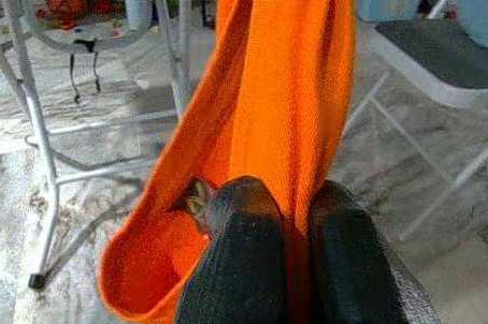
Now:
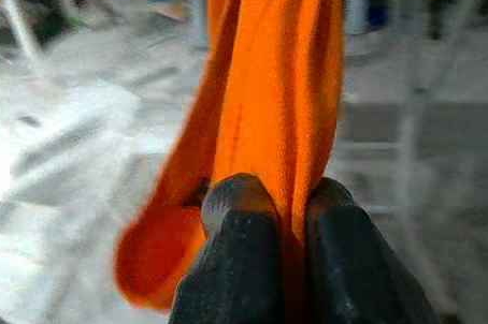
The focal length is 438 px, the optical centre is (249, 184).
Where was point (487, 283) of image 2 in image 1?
hidden
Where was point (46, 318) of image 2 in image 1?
out of view
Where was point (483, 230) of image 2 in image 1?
hidden
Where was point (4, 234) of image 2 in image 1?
out of view
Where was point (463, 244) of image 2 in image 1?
hidden
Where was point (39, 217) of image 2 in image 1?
out of view
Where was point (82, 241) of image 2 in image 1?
out of view
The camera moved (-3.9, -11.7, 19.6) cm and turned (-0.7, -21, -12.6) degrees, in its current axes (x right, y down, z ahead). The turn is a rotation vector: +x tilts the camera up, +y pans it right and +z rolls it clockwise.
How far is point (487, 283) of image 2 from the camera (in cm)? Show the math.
Same point in image 1: hidden, so can't triangulate
Depth: about 85.5 cm
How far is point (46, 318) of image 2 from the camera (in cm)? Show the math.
Same point in image 1: out of view, so can't triangulate
Depth: about 89.2 cm
